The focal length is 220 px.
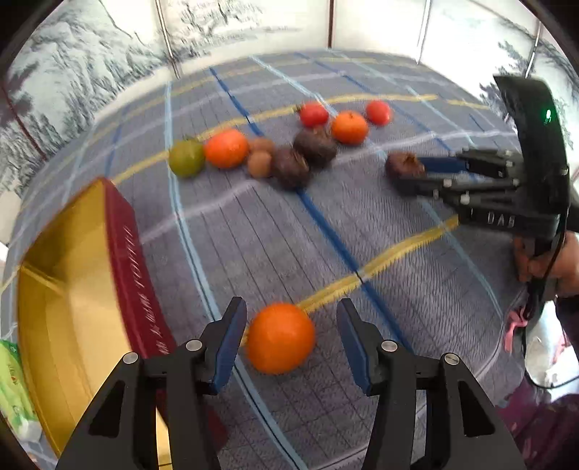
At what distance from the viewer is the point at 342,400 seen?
0.348 feet

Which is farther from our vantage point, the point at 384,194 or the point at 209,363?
the point at 384,194

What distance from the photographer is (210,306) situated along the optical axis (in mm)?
135

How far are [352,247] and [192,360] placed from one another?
0.121 meters

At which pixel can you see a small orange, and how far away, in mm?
[279, 337], 96 mm

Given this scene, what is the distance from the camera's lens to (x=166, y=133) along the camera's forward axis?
23.4cm

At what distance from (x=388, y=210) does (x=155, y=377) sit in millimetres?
182

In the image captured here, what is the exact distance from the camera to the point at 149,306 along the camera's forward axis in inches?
4.78

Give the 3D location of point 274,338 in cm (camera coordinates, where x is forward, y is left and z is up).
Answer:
(9.6, 0.8, -4.3)

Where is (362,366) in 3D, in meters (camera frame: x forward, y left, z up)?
(0.066, -0.025, -0.042)

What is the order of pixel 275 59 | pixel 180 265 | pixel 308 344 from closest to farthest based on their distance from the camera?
pixel 308 344
pixel 180 265
pixel 275 59

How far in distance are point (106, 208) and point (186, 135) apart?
146 millimetres

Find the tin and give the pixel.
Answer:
(72, 307)

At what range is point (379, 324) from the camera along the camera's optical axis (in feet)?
0.413

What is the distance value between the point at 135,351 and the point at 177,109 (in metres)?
0.336

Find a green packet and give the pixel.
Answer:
(12, 390)

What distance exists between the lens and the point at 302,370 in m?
0.116

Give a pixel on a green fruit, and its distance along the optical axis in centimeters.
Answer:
(186,158), 17.0 centimeters

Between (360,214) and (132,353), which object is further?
(360,214)

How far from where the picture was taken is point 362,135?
0.618ft

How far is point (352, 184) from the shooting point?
0.582 feet
